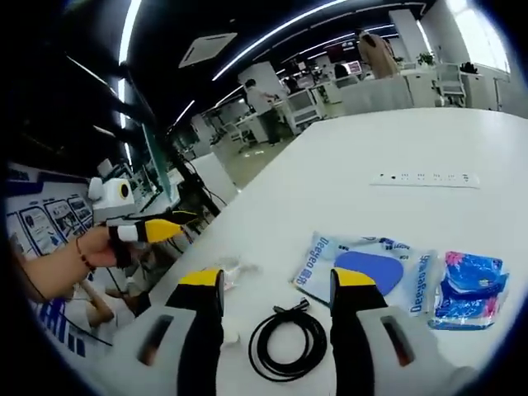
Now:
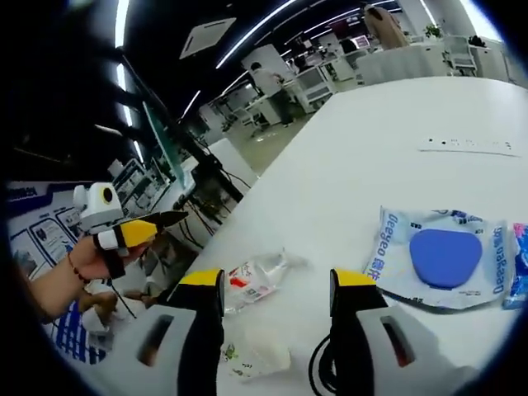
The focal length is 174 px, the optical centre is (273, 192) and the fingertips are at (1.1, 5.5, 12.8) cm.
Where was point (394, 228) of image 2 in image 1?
[323, 248]
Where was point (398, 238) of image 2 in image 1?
[326, 255]
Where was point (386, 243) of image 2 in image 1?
[315, 259]
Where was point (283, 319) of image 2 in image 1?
[236, 308]
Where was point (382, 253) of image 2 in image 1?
[310, 266]
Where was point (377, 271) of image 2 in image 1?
[305, 279]
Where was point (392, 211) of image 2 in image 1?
[323, 235]
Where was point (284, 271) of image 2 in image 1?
[239, 273]
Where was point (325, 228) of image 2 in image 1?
[274, 244]
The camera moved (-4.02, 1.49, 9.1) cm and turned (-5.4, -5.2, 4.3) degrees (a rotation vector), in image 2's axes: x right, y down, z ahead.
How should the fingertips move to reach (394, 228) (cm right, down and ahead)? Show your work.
Same point in image 1: (323, 248)
Lens distortion: too large to triangulate
Estimated depth ≈ 18.0 cm
Right of the camera ≈ 15.5 cm
Down from the camera ≈ 4.7 cm
From the fingertips = (right, down, depth) − fingertips = (15.5, 4.7, 18.0) − (1.1, 5.5, 12.8) = (14.4, -0.8, 5.2) cm
Between the fingers? no
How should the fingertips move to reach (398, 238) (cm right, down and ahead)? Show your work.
Same point in image 1: (326, 255)
Lens distortion: too large to triangulate
Estimated depth ≈ 17.4 cm
Right of the camera ≈ 15.8 cm
Down from the camera ≈ 5.8 cm
From the fingertips = (right, down, depth) − fingertips = (15.8, 5.8, 17.4) − (1.1, 5.5, 12.8) = (14.7, 0.3, 4.6) cm
Between the fingers? no
